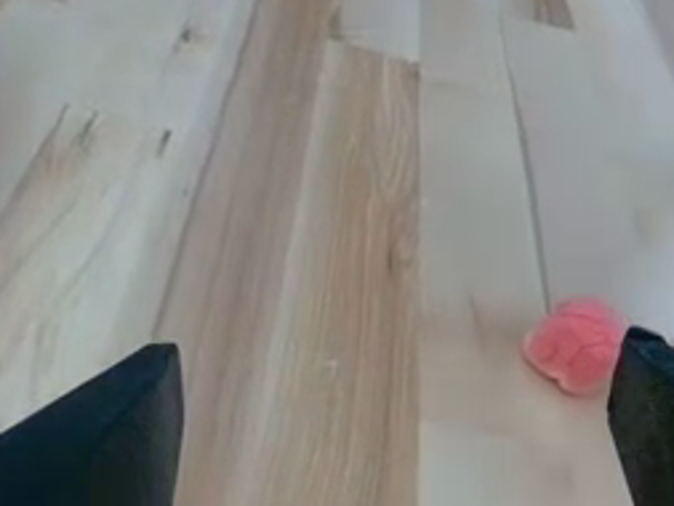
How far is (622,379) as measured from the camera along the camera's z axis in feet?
0.348

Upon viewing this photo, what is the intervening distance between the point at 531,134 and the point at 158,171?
0.548 feet

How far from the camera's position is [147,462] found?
89 millimetres

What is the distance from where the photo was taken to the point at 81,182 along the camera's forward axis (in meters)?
0.277

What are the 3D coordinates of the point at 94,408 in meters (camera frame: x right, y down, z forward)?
(-0.024, 0.015, 0.084)

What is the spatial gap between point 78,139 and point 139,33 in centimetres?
8.0

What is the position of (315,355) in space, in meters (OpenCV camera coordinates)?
(-0.006, 0.029, 0.249)

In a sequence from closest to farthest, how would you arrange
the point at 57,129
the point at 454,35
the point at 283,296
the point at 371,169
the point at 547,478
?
1. the point at 547,478
2. the point at 283,296
3. the point at 57,129
4. the point at 371,169
5. the point at 454,35

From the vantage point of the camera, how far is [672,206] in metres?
0.359

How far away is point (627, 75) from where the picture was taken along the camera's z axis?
44.0cm

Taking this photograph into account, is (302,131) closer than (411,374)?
No

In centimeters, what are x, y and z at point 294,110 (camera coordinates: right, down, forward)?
(-1.7, -5.6, 34.0)

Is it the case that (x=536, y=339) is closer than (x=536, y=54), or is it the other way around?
(x=536, y=339)

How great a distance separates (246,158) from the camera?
310 millimetres

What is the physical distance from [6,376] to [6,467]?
6.17 inches

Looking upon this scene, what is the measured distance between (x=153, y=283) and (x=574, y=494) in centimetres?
13.2

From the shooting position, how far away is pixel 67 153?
28.6cm

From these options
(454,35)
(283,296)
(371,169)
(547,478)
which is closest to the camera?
(547,478)

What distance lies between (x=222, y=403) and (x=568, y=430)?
101mm

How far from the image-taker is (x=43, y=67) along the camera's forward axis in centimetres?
31.8

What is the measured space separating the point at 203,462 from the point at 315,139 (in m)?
0.151

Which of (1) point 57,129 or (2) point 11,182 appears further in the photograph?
(1) point 57,129

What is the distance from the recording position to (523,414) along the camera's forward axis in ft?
0.833
